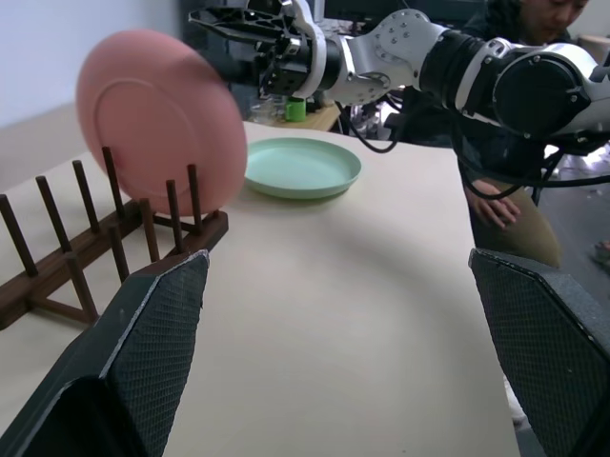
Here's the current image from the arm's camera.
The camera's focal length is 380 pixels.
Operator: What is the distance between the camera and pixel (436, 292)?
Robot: I'd say 367 mm.
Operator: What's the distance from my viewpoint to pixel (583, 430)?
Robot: Pixel (583, 430) sits about 62 mm away.
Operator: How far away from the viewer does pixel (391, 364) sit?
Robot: Its depth is about 296 mm.
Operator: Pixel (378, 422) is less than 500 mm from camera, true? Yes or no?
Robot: yes
